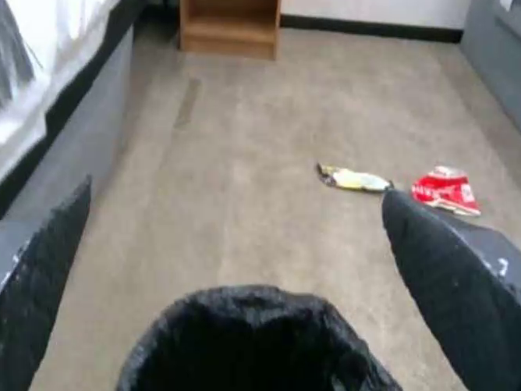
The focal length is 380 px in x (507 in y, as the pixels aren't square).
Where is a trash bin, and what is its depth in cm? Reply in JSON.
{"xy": [254, 366], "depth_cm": 45.4}
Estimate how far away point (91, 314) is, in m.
0.748
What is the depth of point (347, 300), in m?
0.785
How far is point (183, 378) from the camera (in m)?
0.433
